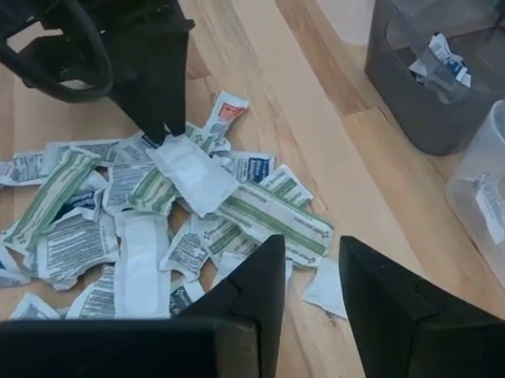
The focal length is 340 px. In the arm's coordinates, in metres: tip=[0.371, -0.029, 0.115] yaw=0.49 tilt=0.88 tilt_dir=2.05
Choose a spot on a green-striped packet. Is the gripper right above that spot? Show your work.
Green-striped packet: pixel (77, 162)
Spot straight below the gripper: (293, 316)
Gap right in the picture ~ -0.162 m
Gap up in the picture ~ 0.108 m
Picture right, in the arm's axes = (cos(yaw), sin(yaw)) = (cos(0.49), sin(0.49)) = (0.882, 0.471)
Picture up, in the arm's axes = (-sin(yaw), cos(yaw)) = (-0.471, 0.882)
Move = gap right * picture right + gap up * picture up = -0.162 * (0.882, 0.471) + 0.108 * (-0.471, 0.882) = (-0.194, 0.019) m
New position = tip + move = (0.371, -0.029) + (-0.194, 0.019) = (0.177, -0.010) m
Distance to move = sqrt((-0.194)**2 + 0.019**2) = 0.195 m
Lined up (within 0.02 m)? 0.195 >= 0.02, so no
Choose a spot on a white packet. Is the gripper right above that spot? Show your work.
White packet: pixel (206, 185)
Spot straight below the gripper: (293, 316)
Gap right in the picture ~ -0.061 m
Gap up in the picture ~ 0.087 m
Picture right, in the arm's axes = (cos(yaw), sin(yaw)) = (cos(0.49), sin(0.49)) = (0.882, 0.471)
Picture up, in the arm's axes = (-sin(yaw), cos(yaw)) = (-0.471, 0.882)
Move = gap right * picture right + gap up * picture up = -0.061 * (0.882, 0.471) + 0.087 * (-0.471, 0.882) = (-0.095, 0.048) m
New position = tip + move = (0.371, -0.029) + (-0.095, 0.048) = (0.276, 0.019) m
Distance to move = sqrt((-0.095)**2 + 0.048**2) = 0.106 m
Lined up (within 0.02 m)? 0.106 >= 0.02, so no
